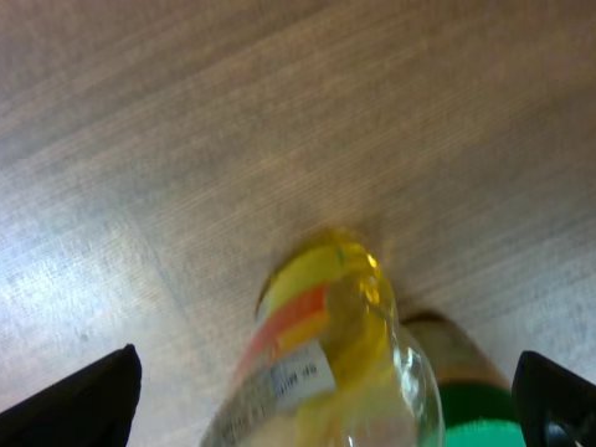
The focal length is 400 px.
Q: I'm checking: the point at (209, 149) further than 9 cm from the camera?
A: yes
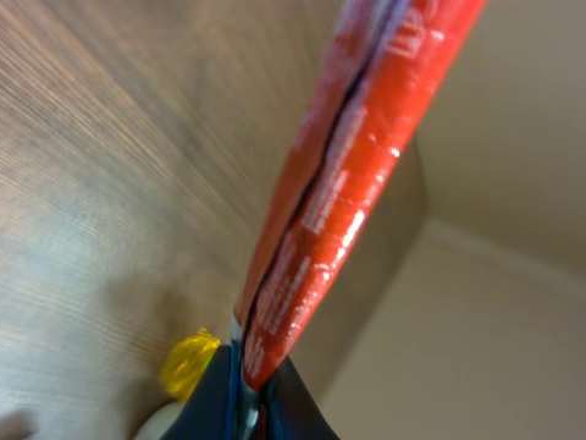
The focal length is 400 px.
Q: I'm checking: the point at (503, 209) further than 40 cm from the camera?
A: yes
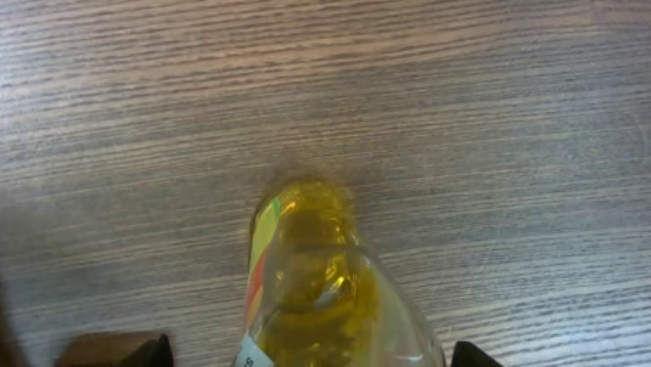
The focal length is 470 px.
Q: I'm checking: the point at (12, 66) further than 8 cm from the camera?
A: yes
